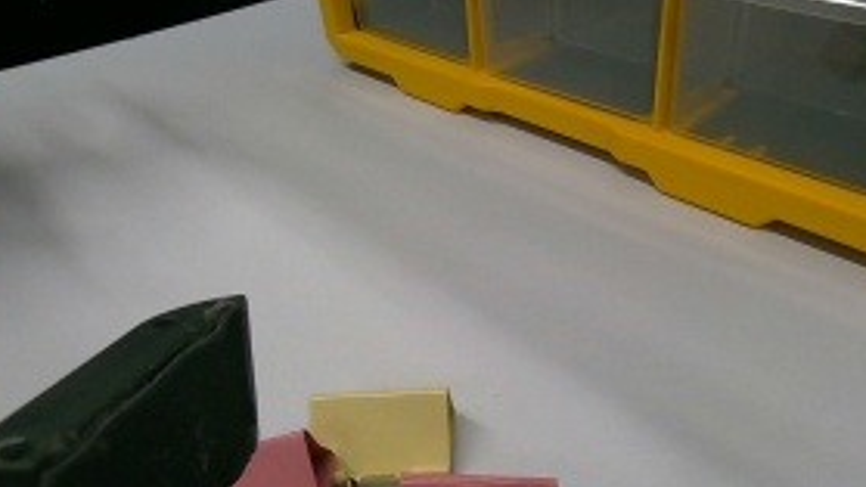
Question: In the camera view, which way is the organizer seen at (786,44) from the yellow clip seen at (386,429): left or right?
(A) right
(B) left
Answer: A

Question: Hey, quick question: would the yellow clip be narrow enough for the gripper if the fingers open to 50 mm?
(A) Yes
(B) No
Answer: A

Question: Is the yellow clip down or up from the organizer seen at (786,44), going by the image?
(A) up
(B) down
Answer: B

